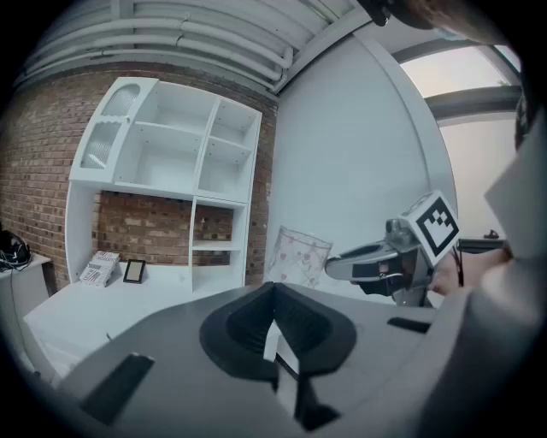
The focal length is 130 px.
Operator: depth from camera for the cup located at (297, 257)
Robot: 6.6 inches.
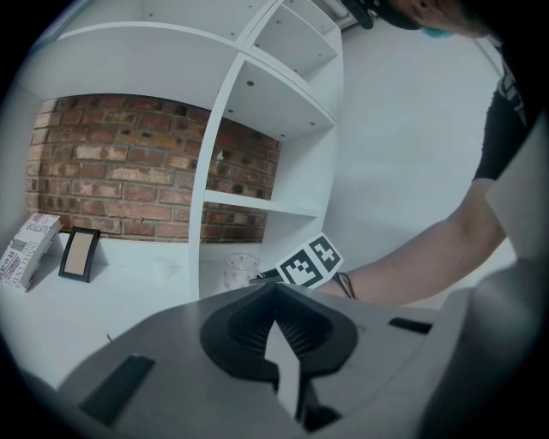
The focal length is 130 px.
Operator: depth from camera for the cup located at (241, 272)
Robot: 11.0 inches.
